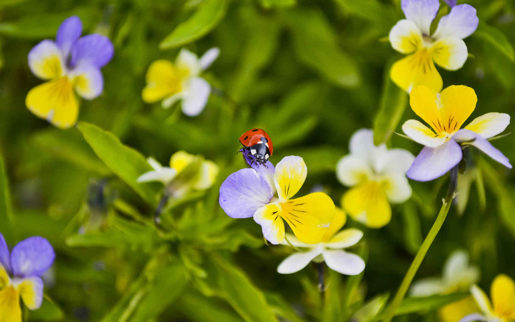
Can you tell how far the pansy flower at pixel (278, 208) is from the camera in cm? ~9.9 centimeters
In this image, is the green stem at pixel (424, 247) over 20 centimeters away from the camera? No
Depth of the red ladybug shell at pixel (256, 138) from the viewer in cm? ~9.8 centimeters
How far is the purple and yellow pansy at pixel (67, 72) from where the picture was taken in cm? ~12.9 centimeters
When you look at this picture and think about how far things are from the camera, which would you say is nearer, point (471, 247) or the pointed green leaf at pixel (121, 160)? The pointed green leaf at pixel (121, 160)
